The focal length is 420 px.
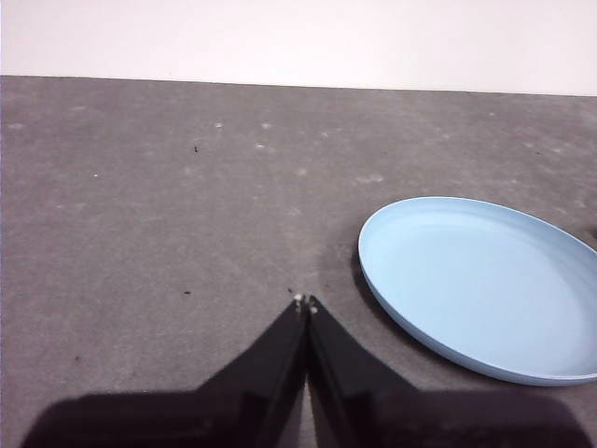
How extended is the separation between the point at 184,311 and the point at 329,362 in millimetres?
217

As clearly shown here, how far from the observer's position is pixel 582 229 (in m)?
0.435

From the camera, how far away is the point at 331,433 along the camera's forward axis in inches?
3.37

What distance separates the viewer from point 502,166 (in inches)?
21.57

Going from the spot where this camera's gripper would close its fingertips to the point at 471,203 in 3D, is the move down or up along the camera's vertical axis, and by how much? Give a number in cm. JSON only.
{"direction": "up", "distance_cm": 5.1}

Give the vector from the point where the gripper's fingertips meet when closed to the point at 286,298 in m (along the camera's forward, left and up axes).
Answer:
(0.183, 0.015, -0.023)

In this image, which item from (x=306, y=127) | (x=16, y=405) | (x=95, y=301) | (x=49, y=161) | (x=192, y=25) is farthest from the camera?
(x=192, y=25)

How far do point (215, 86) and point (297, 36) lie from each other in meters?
0.164

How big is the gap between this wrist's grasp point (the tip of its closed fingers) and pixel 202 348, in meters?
0.160

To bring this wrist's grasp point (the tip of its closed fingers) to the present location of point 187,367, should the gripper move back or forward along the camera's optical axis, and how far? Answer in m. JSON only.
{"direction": "forward", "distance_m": 0.127}

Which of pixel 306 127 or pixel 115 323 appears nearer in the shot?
pixel 115 323

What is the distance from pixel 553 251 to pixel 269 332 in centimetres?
34.4

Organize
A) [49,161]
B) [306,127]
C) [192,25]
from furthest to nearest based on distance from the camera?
[192,25], [306,127], [49,161]

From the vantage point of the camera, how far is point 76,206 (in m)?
0.376

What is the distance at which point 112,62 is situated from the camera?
0.687 m

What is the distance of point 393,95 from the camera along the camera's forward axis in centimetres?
76.8

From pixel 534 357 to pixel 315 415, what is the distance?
0.226m

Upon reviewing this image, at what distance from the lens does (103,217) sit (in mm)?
367

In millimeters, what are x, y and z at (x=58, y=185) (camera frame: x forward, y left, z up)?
(404, 235, 38)

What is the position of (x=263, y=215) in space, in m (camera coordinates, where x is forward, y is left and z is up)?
(0.397, 0.040, 0.009)

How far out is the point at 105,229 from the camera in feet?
1.161

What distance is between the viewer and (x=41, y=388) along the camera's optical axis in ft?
0.753

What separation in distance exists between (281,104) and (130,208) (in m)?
0.360

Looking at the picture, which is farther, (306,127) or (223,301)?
(306,127)

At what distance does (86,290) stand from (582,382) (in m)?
0.314

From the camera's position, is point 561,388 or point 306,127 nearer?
point 561,388

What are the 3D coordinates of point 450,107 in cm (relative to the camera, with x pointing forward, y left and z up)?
(73.9, -25.1, 20.4)
